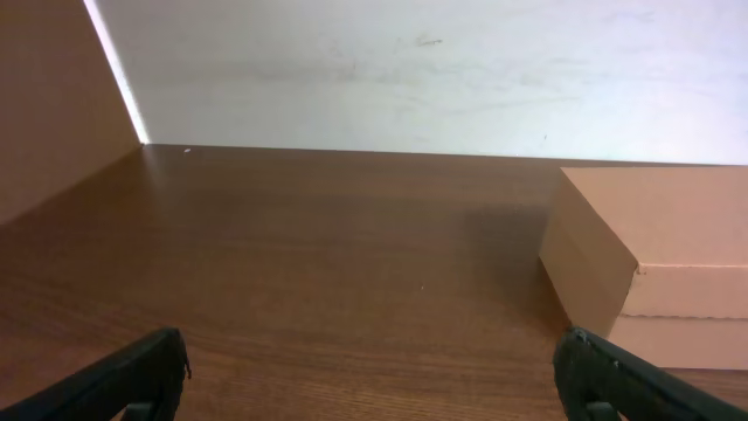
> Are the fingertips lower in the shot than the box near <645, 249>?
Yes
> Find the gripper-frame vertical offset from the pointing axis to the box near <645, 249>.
Down by 5 centimetres
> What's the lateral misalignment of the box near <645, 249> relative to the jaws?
Right by 17 centimetres
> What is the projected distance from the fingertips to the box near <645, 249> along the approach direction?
13 centimetres
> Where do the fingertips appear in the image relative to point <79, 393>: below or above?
Above
